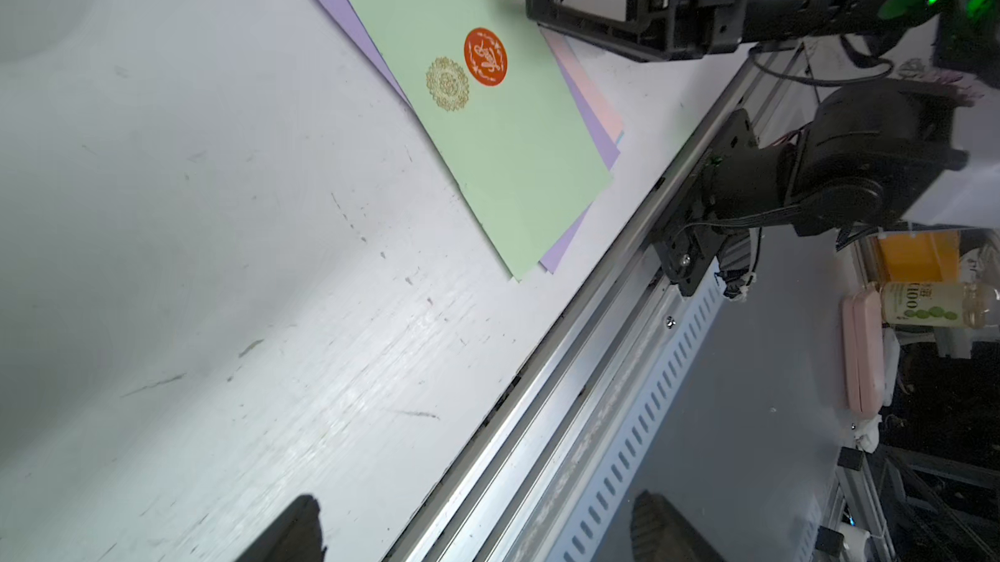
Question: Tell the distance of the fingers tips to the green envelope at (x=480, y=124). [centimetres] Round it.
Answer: 20 cm

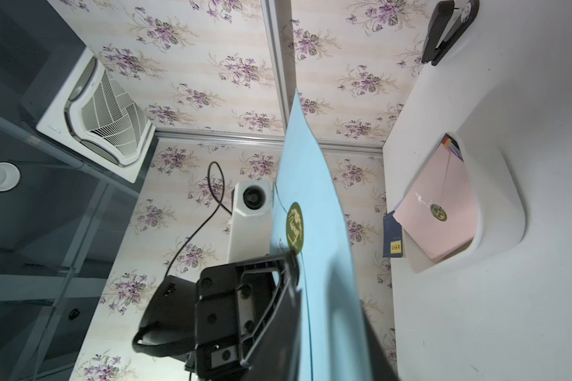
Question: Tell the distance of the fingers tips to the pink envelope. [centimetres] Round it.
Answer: 33 cm

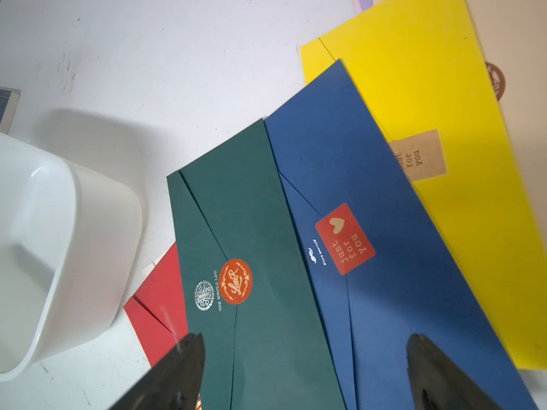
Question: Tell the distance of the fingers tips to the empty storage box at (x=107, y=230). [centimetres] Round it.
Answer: 21 cm

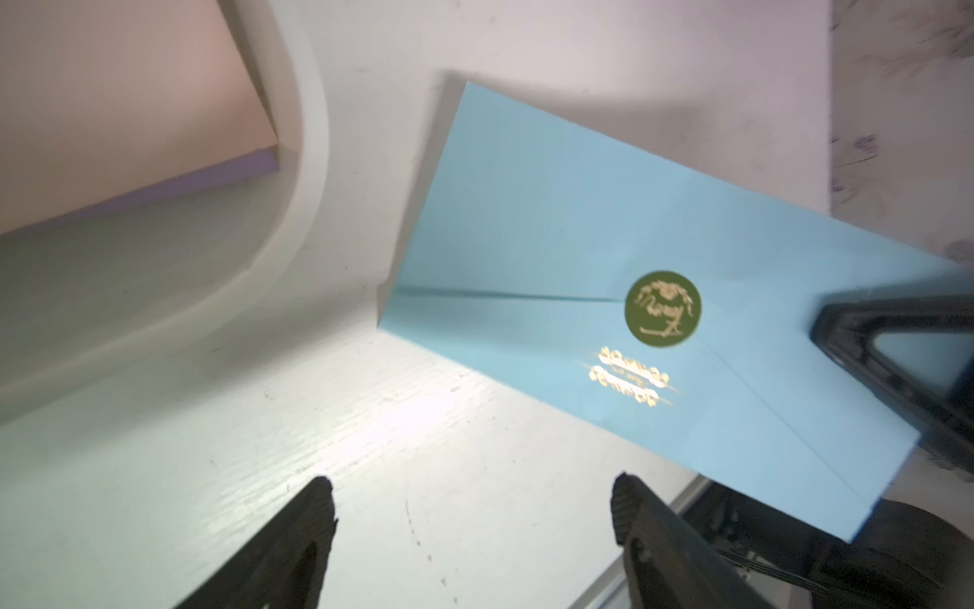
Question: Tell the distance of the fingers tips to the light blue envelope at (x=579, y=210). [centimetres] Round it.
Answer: 11 cm

